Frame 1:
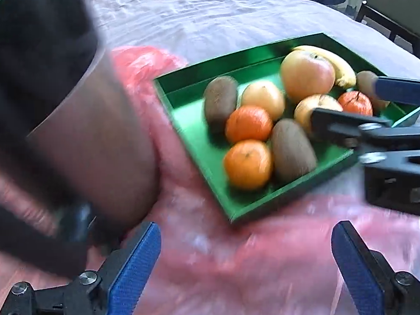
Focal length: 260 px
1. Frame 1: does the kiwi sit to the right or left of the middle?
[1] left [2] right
[2]
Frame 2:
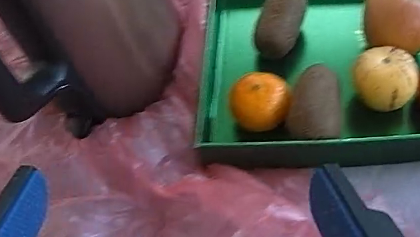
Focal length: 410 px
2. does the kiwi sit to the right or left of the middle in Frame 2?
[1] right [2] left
[1]
